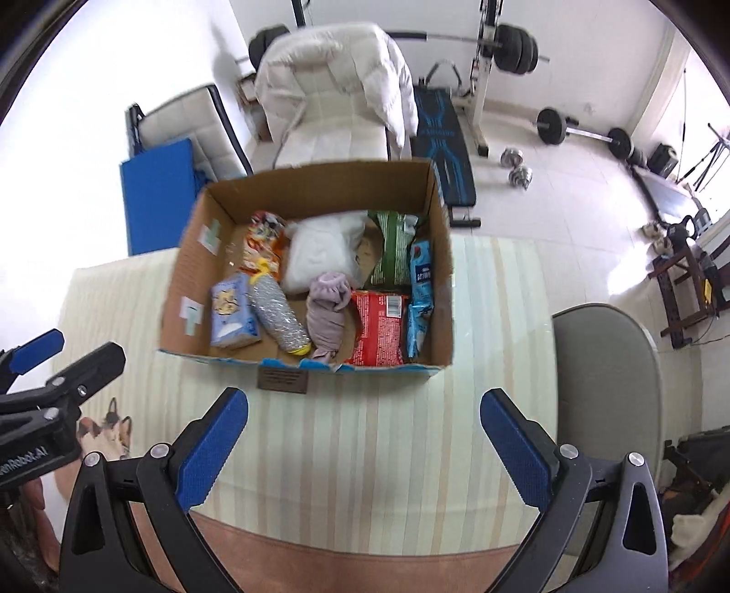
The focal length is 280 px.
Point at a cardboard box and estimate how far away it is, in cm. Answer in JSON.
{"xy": [183, 283], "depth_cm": 32.1}
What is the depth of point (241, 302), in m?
0.35
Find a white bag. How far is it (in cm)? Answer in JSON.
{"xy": [320, 256], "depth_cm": 33.9}
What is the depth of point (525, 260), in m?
0.38
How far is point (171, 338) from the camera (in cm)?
29.6
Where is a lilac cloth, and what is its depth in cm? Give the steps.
Pixel: (326, 313)
Endpoints: (306, 312), (345, 320)
Size in the image = sqrt((345 - 306)^2 + (320 - 312)^2) = 40 px
Physical size ≈ 4.5 cm
Depth = focal length * physical size / size in the image = 280 * 4.5 / 40 = 31.5 cm
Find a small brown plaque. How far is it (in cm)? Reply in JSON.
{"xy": [282, 380], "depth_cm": 35.7}
